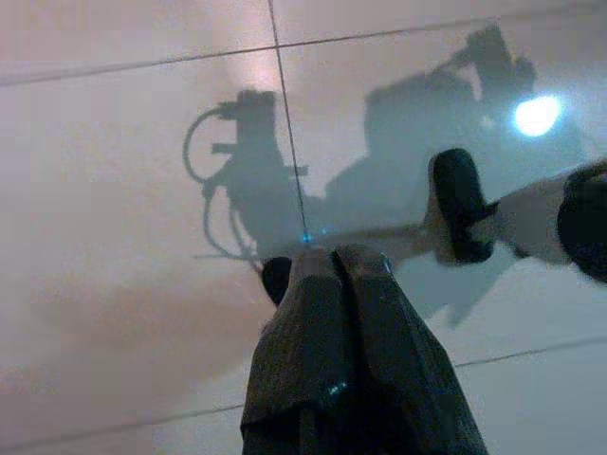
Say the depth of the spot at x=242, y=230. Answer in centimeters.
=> 61.6 cm
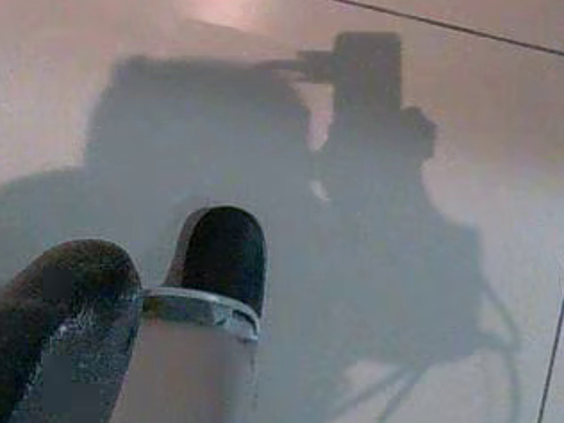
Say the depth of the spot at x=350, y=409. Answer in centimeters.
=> 63.9 cm
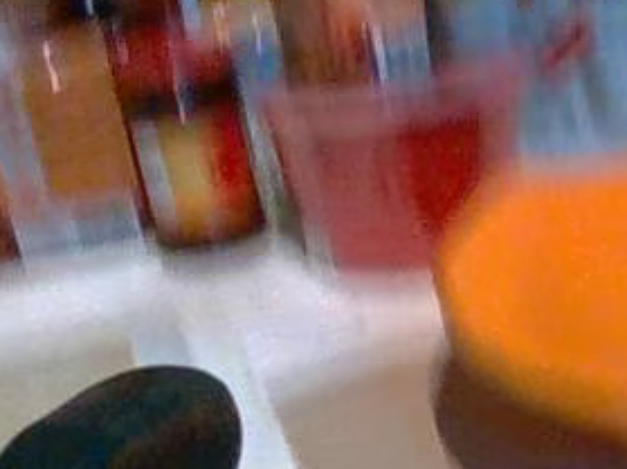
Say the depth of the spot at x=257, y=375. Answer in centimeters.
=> 35.1 cm
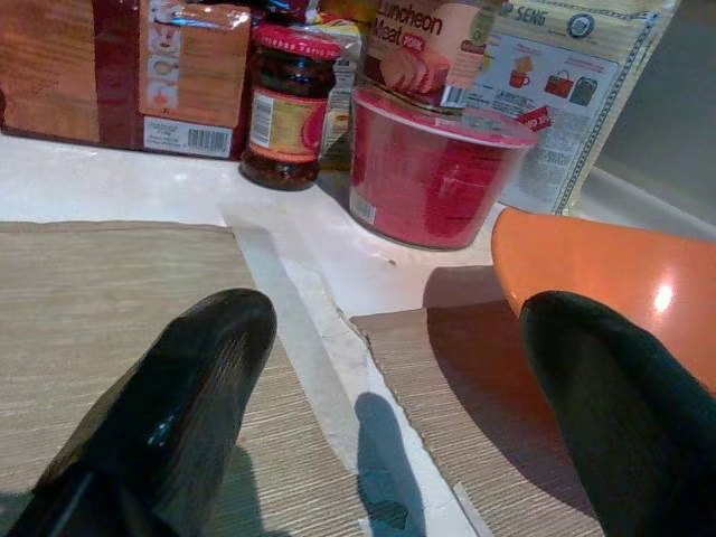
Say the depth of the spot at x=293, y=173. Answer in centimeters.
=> 34.9 cm
